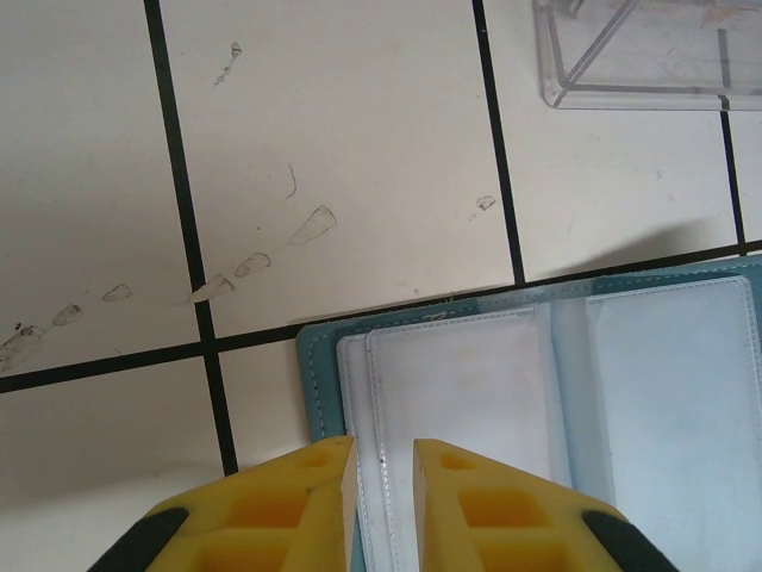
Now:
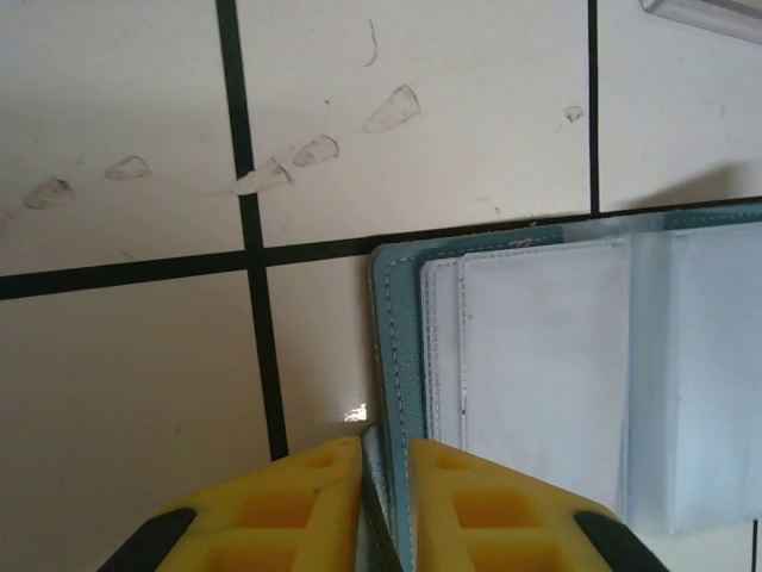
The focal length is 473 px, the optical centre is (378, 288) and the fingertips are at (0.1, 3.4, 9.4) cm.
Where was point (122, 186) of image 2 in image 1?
[114, 305]
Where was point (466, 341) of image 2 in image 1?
[379, 401]
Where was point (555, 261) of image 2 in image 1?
[461, 331]
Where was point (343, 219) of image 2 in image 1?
[277, 312]
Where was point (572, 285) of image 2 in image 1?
[482, 351]
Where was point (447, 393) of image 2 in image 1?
[365, 445]
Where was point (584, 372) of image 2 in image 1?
[503, 427]
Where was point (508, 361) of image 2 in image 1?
[422, 417]
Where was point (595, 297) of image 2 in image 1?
[509, 360]
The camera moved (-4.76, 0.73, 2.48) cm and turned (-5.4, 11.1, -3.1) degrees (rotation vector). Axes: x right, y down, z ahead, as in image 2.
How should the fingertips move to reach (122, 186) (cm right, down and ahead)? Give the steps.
Match in image 1: (114, 305)
Lens distortion: small
With the camera's turn undone = (114, 305) rotated by (5.4, -11.1, 3.1) degrees = (-23, 240)
Disparity in x = -23 - 122 = -145 px
Pixels from centre = -23 - 378 = -401 px
Depth = (focal length * move right - pixels from centre * move ahead) / disparity = (473 * (-4.76) - (-401) * 2.48) / (-145) = (-2251.48 - (-994.48)) / (-145) = -1257 / (-145) = 8.7 cm
Right of the camera = (x - centre x) * depth / focal length = (122 - 378) * 8.7 / 473 = -4.7 cm
Down from the camera = (y - centre y) * depth / focal length = (186 - 288) * 8.7 / 473 = -1.9 cm
From the fingertips = (right, down, depth) - fingertips = (-4.7, -1.9, 8.7) - (0.1, 3.4, 9.4) = (-4.8, -5.3, -0.7) cm
Between the fingers? no
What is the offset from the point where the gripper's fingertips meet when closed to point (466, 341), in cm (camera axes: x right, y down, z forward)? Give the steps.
Match in image 1: (379, 401)
Lens distortion: small
With the camera's turn undone = (379, 401) rotated by (5.4, -11.1, 3.1) degrees = (282, 354)
Disparity in x = 282 - 466 = -184 px
Pixels from centre = 282 - 378 = -96 px
Depth = (focal length * move right - pixels from centre * move ahead) / disparity = (473 * (-4.76) - (-96) * 2.48) / (-184) = (-2251.48 - (-238.08)) / (-184) = -2013.4 / (-184) = 10.9 cm
Right of the camera = (x - centre x) * depth / focal length = (466 - 378) * 10.9 / 473 = 2.0 cm
Down from the camera = (y - centre y) * depth / focal length = (341 - 288) * 10.9 / 473 = 1.2 cm
From the fingertips = (right, down, depth) - fingertips = (2.0, 1.2, 10.9) - (0.1, 3.4, 9.4) = (1.9, -2.2, 1.5) cm
Between the fingers? no
